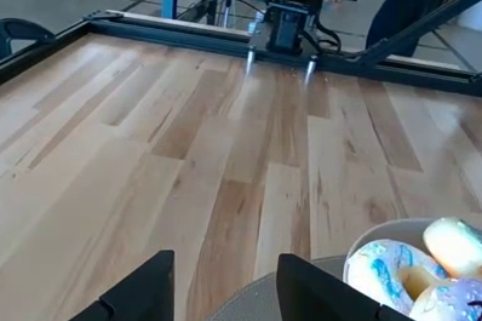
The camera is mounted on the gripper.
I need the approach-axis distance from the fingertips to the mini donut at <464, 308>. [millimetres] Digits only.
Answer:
71
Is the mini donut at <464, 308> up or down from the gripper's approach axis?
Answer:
down
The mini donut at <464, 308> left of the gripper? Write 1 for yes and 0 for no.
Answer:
0
